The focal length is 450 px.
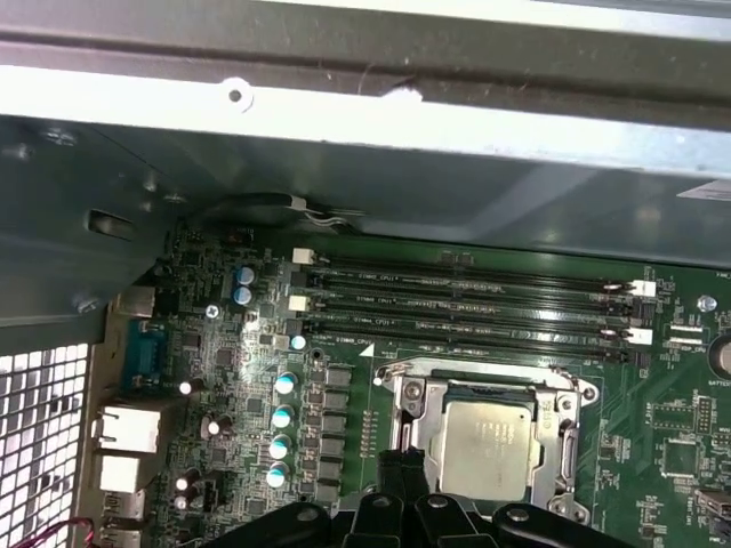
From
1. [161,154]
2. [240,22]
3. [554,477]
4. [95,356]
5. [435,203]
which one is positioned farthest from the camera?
[554,477]

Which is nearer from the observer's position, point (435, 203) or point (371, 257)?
point (435, 203)

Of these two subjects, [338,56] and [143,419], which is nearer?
[338,56]

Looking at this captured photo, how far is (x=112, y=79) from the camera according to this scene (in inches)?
2.45

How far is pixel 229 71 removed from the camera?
62 mm

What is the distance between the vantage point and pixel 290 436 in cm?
20.8

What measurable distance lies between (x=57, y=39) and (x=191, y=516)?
20.4 centimetres

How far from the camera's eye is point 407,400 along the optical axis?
8.03 inches

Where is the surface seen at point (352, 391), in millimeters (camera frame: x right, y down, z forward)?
(-5, 51, 208)

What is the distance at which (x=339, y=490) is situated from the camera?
205 millimetres

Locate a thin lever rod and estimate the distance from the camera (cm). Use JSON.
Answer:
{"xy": [395, 429], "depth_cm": 20.2}

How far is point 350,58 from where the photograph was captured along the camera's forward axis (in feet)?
0.20

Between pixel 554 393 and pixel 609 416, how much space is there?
0.104ft

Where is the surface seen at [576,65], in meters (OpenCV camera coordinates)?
(0.029, -0.029, 0.061)

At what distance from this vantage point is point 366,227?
0.21 metres

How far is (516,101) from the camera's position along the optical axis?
0.06 metres

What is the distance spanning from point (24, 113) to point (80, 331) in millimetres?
125

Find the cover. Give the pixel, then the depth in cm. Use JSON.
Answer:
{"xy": [567, 440], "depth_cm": 20.1}
